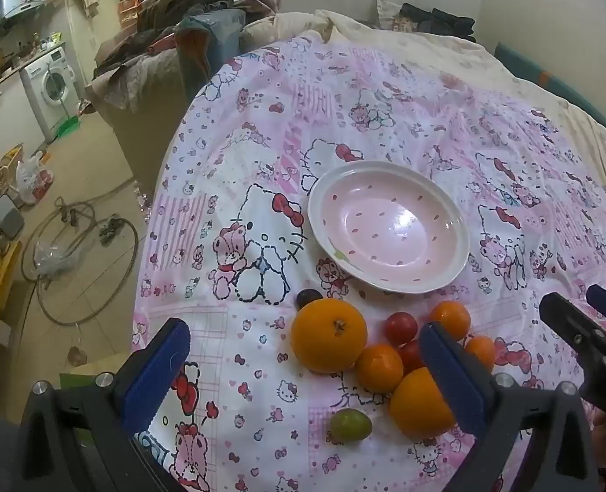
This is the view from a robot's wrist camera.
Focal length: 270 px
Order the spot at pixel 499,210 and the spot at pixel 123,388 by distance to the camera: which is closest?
spot at pixel 123,388
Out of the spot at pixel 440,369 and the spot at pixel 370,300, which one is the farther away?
spot at pixel 370,300
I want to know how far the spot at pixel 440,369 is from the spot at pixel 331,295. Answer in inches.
6.9
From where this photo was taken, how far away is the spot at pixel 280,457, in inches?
6.2
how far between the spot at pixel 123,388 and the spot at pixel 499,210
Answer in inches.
17.7
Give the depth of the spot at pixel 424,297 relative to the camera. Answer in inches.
10.3
